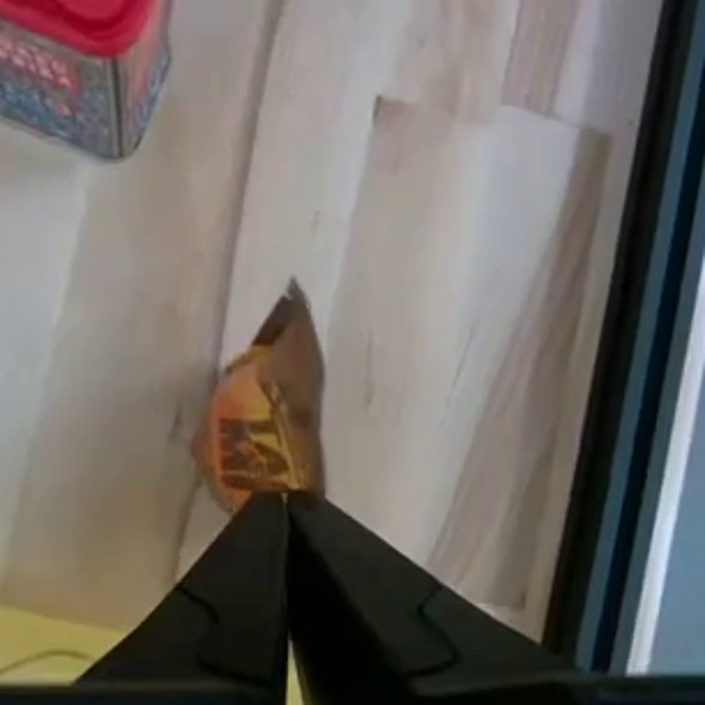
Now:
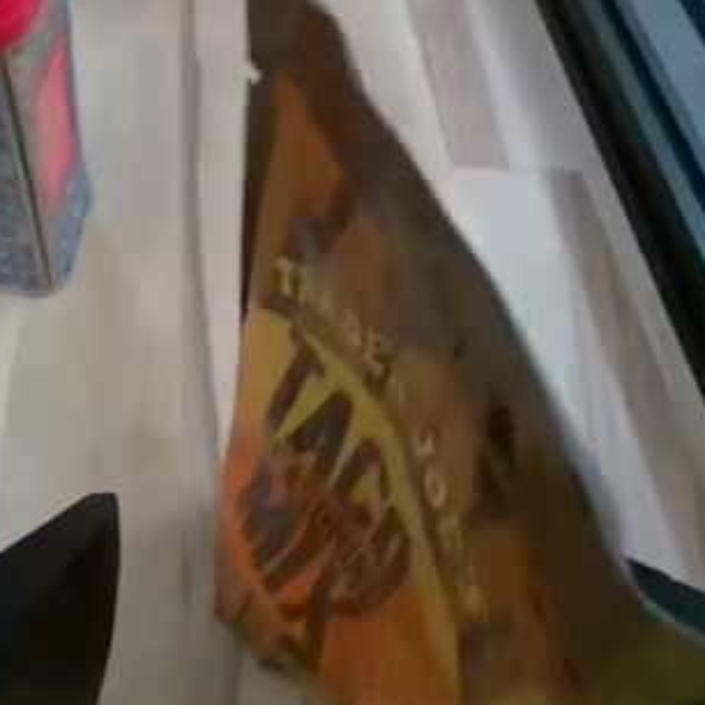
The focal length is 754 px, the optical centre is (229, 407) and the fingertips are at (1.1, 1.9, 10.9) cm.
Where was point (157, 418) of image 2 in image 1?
[183, 299]
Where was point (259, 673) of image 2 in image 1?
[208, 496]
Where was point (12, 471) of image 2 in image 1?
[72, 312]
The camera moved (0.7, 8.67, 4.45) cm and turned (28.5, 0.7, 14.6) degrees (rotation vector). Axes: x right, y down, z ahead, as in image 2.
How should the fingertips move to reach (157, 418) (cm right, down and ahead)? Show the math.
Same point in image 1: (183, 299)
Lens distortion: small
With the camera's turn undone = (183, 299) rotated by (-28.5, -0.7, -14.6) degrees = (194, 700)
Shift in y = 700 - 418 = 282 px
Pixels from centre = 700 - 407 = 293 px
Depth = (focal length · move down - pixels from centre · move ahead) / shift = (754 · 8.67 - 293 · 4.45) / 282 = (6537.18 - 1303.85) / 282 = 5233.33 / 282 = 18.6 cm
Right of the camera = (x - centre x) · depth / focal length = (157 - 229) · 18.6 / 754 = -1.8 cm
Down from the camera = (y - centre y) · depth / focal length = (418 - 407) · 18.6 / 754 = 0.3 cm
From the fingertips = (right, down, depth) - fingertips = (-1.8, 0.3, 18.6) - (1.1, 1.9, 10.9) = (-2.9, -1.6, 7.7) cm
Would the fingertips close on that exact spot? no
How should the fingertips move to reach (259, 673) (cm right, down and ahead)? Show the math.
Same point in image 1: (208, 496)
Lens distortion: small
With the camera's turn undone = (208, 496) rotated by (-28.5, -0.7, -14.6) degrees = (277, 939)
Shift in y = 939 - 673 = 266 px
Pixels from centre = 939 - 407 = 532 px
Depth = (focal length · move down - pixels from centre · move ahead) / shift = (754 · 8.67 - 532 · 4.45) / 266 = (6537.18 - 2367.4) / 266 = 4169.78 / 266 = 15.7 cm
Right of the camera = (x - centre x) · depth / focal length = (259 - 229) · 15.7 / 754 = 0.6 cm
Down from the camera = (y - centre y) · depth / focal length = (673 - 407) · 15.7 / 754 = 5.5 cm
From the fingertips = (right, down, depth) - fingertips = (0.6, 5.5, 15.7) - (1.1, 1.9, 10.9) = (-0.5, 3.6, 4.8) cm
Would the fingertips close on that exact spot? no
